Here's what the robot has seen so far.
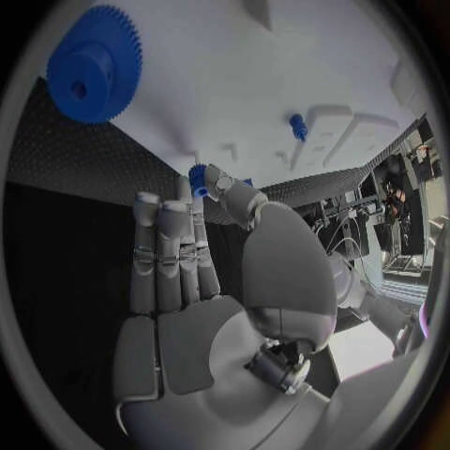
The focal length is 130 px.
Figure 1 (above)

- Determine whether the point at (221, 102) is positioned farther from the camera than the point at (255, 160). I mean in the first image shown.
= No
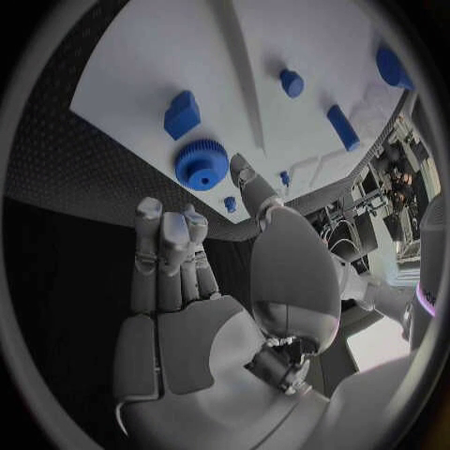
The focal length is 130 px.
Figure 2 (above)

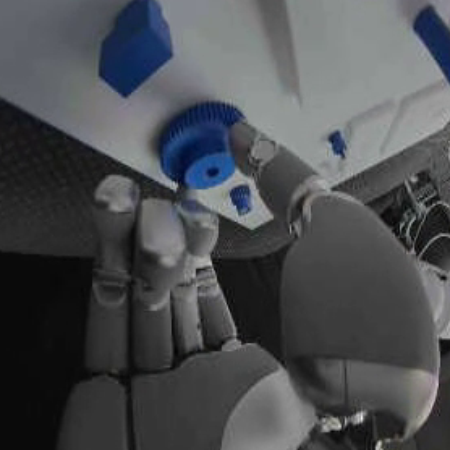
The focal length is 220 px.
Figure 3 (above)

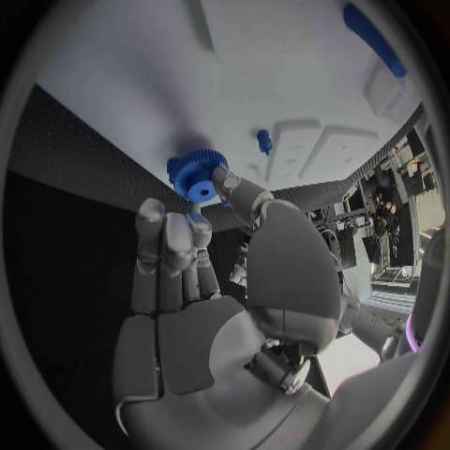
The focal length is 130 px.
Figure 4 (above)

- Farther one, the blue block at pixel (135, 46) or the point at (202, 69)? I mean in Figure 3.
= point at (202, 69)
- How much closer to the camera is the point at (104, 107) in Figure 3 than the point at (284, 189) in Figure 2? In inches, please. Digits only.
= 6.3
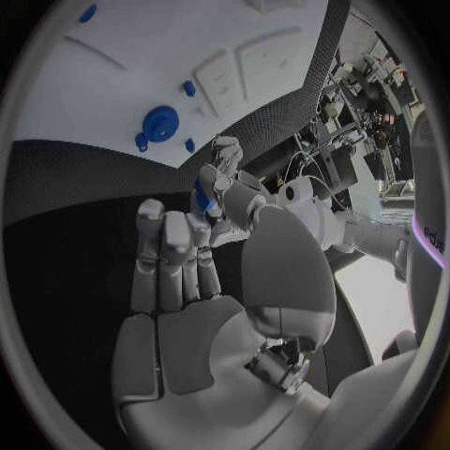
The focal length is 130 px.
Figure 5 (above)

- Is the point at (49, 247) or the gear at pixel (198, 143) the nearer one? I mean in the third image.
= gear at pixel (198, 143)
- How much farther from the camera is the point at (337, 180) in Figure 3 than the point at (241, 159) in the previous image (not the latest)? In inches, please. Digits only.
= 5.7
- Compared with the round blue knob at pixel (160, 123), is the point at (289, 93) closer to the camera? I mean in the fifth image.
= No
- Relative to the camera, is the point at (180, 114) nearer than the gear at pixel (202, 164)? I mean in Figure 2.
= Yes
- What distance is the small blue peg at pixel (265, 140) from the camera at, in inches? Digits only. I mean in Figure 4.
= 4.4
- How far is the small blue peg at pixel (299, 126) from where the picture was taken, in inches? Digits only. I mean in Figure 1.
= 3.6
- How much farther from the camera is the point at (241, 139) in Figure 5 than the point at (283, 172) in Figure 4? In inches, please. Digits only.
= 7.2
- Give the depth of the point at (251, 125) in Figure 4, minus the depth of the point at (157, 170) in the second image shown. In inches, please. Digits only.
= -1.0
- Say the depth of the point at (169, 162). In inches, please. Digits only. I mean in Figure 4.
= 5.2
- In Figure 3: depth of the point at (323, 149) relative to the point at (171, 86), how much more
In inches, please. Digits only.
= 4.2
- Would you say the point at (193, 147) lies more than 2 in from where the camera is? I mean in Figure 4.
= Yes
